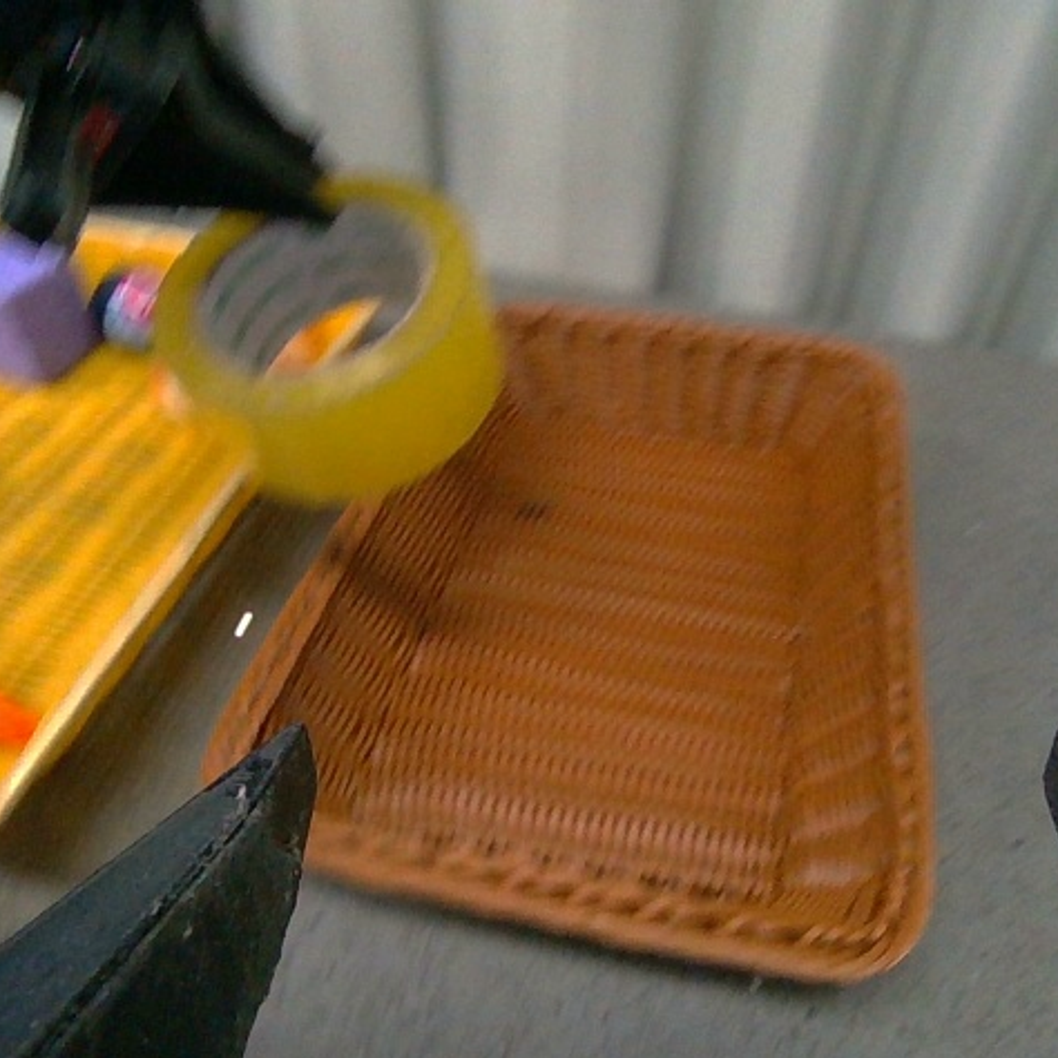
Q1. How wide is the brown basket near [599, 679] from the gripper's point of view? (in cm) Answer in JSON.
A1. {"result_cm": 24.2}

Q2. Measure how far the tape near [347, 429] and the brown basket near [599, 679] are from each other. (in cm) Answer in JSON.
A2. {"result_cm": 17.0}

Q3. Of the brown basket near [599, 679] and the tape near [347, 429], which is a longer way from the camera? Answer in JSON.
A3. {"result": "brown basket"}

